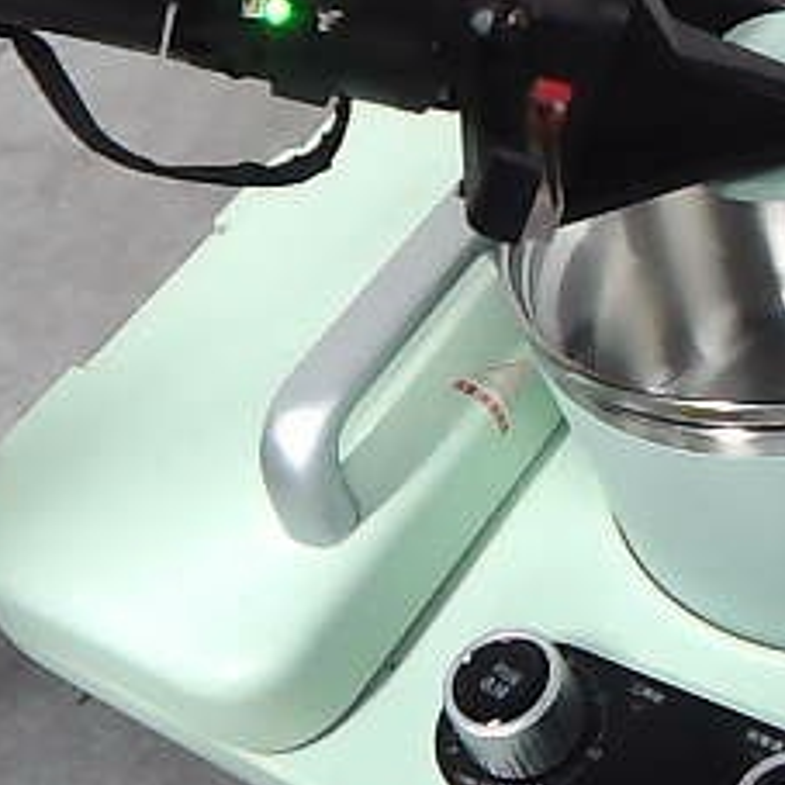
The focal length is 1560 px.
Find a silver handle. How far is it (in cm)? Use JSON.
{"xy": [302, 447], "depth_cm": 42.5}
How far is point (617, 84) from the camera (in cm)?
33.2
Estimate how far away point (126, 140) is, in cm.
84.4
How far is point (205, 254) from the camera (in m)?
0.572
